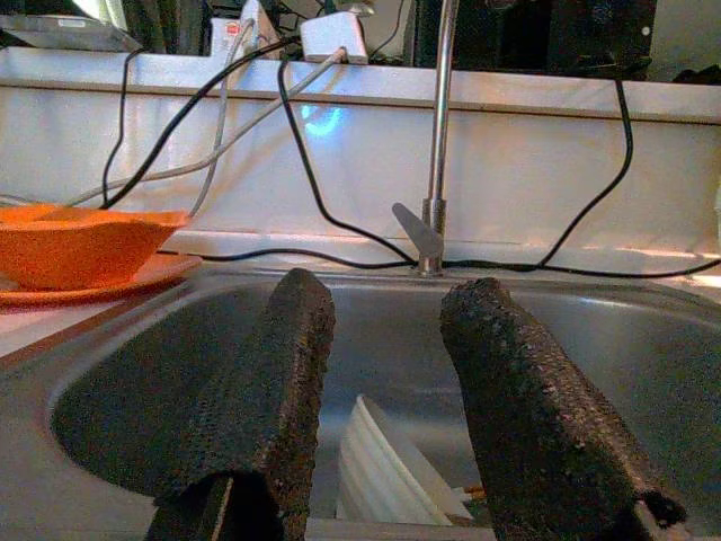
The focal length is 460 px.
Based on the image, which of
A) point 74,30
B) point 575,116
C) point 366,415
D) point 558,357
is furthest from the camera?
point 575,116

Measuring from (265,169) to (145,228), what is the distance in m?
0.217

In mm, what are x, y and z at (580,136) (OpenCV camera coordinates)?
(275, -158, 566)

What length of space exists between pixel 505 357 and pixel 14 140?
66.2 cm

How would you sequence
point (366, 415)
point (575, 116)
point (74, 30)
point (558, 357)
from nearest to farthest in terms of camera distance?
point (558, 357), point (366, 415), point (74, 30), point (575, 116)

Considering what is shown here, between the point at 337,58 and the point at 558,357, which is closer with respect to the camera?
the point at 558,357

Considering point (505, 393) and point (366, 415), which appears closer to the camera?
point (505, 393)

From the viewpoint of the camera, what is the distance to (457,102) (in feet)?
1.742

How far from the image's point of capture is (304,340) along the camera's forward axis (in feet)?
0.238

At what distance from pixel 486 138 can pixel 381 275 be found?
22.1 centimetres

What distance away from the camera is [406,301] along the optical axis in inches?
19.14

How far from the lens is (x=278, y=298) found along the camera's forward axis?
9.0cm

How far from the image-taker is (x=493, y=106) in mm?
539

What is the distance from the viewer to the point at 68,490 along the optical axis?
0.136m

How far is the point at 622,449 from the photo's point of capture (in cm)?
5.7

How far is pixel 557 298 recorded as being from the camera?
486mm

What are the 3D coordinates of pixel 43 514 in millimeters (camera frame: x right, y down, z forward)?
(-88, 70, 125)

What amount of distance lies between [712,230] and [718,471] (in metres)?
0.349

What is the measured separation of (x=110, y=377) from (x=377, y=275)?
30.0cm

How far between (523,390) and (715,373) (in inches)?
17.04

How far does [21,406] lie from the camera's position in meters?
0.185

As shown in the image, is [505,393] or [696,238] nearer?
[505,393]

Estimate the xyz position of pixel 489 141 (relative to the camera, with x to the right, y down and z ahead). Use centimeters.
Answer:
(15.9, -15.1, 56.2)
